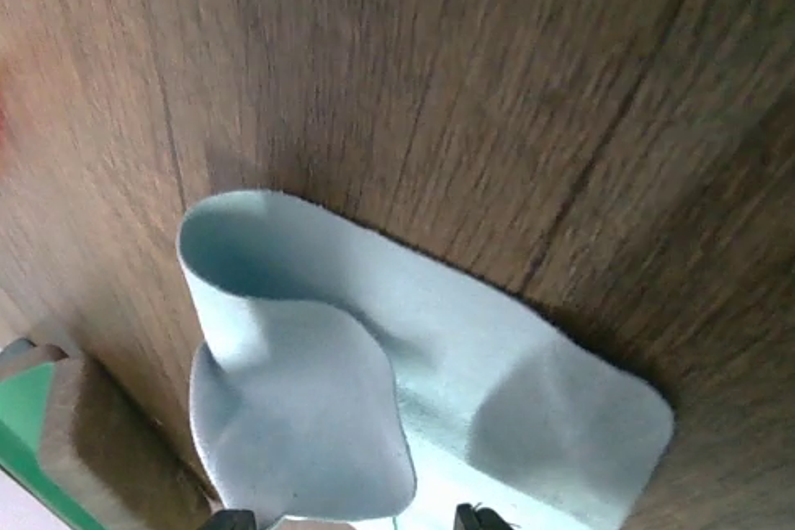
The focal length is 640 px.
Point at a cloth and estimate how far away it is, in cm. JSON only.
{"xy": [373, 388], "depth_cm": 10.0}
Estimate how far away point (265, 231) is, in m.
0.092
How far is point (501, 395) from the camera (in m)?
0.087
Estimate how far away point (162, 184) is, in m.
0.114
